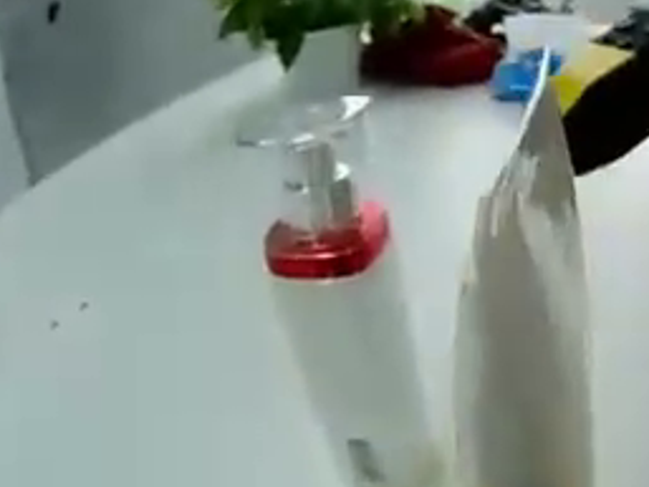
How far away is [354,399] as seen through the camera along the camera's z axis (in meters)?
0.190

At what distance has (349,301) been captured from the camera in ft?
0.562

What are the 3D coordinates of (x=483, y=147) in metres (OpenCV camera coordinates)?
(0.176, -0.112, 0.585)

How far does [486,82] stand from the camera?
85.0cm

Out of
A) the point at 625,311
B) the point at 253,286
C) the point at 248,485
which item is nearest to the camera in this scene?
the point at 248,485

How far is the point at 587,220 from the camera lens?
15.74 inches

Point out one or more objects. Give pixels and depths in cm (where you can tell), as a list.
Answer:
- white squeeze tube [523, 349]
- white table [31, 450]
- white pump bottle [339, 324]: 17.3 cm

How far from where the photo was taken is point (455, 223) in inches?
17.23

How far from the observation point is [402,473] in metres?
0.217

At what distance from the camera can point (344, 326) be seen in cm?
17.4

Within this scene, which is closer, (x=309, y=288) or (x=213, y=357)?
(x=309, y=288)

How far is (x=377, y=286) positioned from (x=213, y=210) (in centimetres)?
43.4

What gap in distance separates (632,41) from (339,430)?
171 mm

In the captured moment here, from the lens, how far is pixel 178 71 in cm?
259.7

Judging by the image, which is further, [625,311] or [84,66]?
[84,66]

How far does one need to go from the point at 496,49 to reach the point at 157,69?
2.232 metres

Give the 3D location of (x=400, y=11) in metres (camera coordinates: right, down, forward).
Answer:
(0.108, -0.420, 0.901)

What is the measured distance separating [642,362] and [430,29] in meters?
0.771
